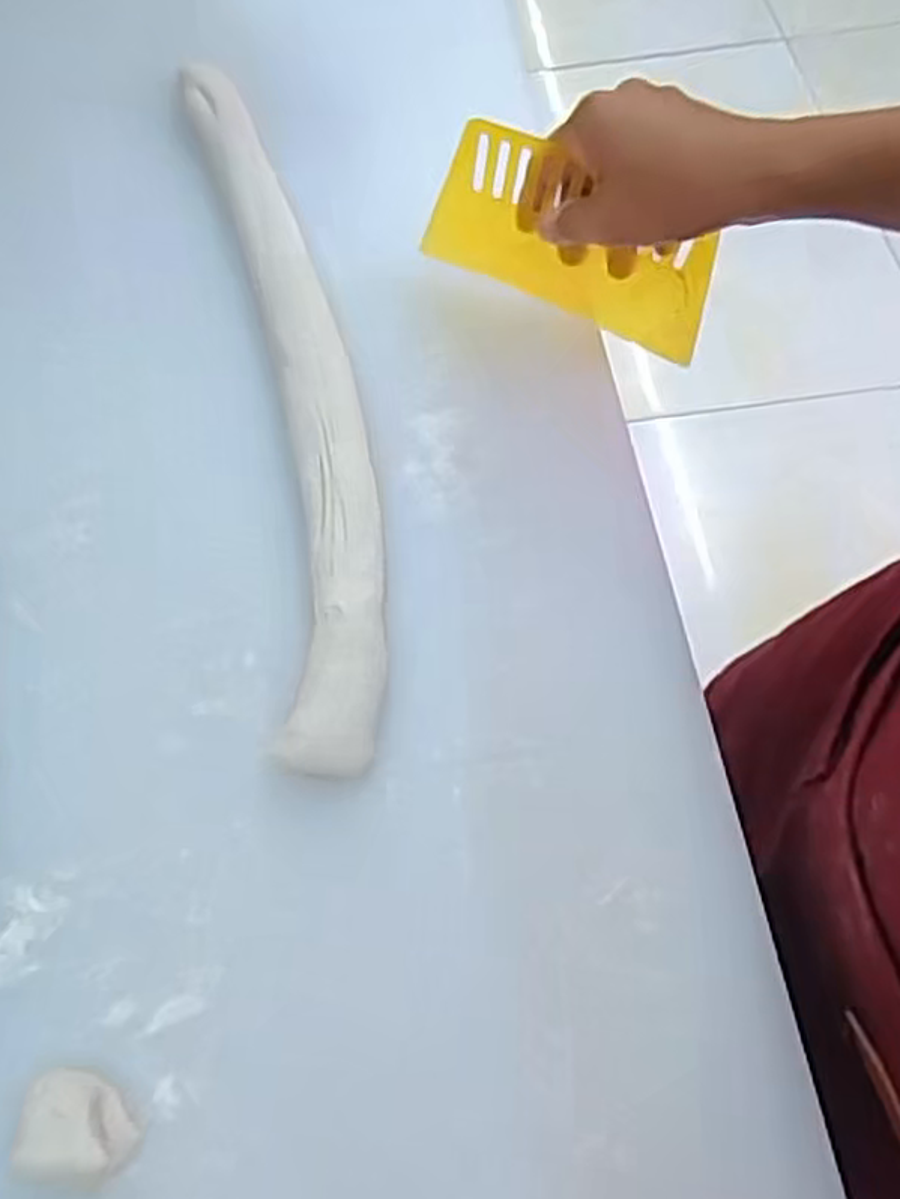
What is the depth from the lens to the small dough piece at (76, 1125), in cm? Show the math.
Edge pixels: (15, 1133), (141, 1132)
Physical span across the line of sight ≈ 4.6 cm
Span in the image = sqrt((141 - 15)^2 + (1133 - 1132)^2) = 126 px
Focal length ≈ 960 px
Depth = focal length * physical span / span in the image = 960 * 4.6 / 126 = 35.0 cm
